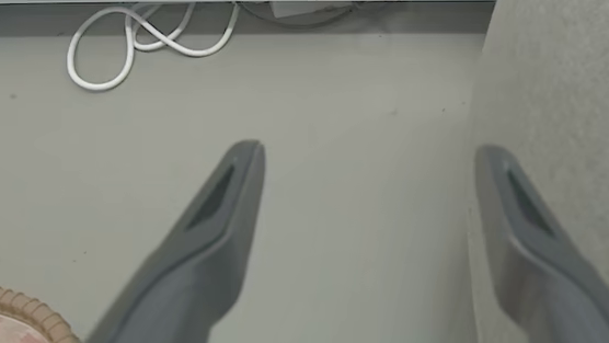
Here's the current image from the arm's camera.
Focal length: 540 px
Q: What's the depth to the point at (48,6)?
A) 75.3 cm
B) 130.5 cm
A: A
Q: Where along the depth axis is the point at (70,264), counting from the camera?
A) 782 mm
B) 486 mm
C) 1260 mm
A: B
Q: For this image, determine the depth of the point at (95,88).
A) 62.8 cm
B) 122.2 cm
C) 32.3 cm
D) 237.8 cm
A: A
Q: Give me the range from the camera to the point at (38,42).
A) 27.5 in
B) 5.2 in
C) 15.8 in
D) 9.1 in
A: A
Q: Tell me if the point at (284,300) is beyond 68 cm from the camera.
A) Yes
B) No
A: B
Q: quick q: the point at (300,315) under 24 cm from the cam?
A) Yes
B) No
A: B
